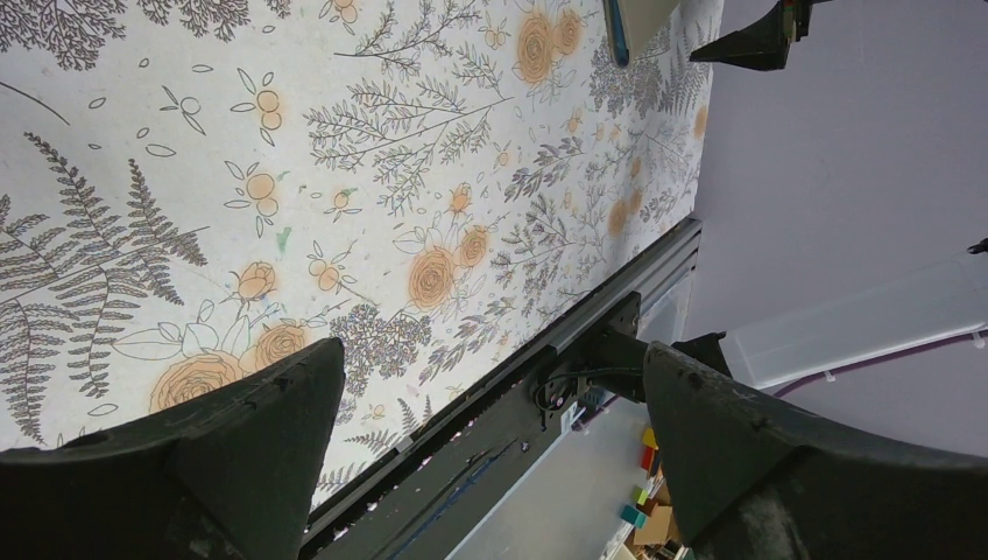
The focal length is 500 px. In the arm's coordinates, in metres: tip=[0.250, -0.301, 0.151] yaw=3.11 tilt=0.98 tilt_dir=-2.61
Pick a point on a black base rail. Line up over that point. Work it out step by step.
Black base rail: at (514, 421)
Where the gripper would land: (254, 249)
Gap right in the image ≈ 0.202 m
Gap up in the image ≈ -0.224 m
Image right, in the arm's axes = (cos(yaw), sin(yaw)) = (cos(3.11), sin(3.11)) = (-1.000, 0.032)
Image up, in the arm's axes = (-sin(yaw), cos(yaw)) = (-0.032, -1.000)
Move = gap right × image right + gap up × image up = 0.202 × (-1.000, 0.032) + (-0.224) × (-0.032, -1.000) = (-0.195, 0.230) m
New position = tip + move = (0.250, -0.301) + (-0.195, 0.230) = (0.055, -0.071) m
Length of the move = √((-0.195)² + 0.230²) = 0.302 m
Lined up before moving (within 0.02 m)? 0.302 ≥ 0.02, so no
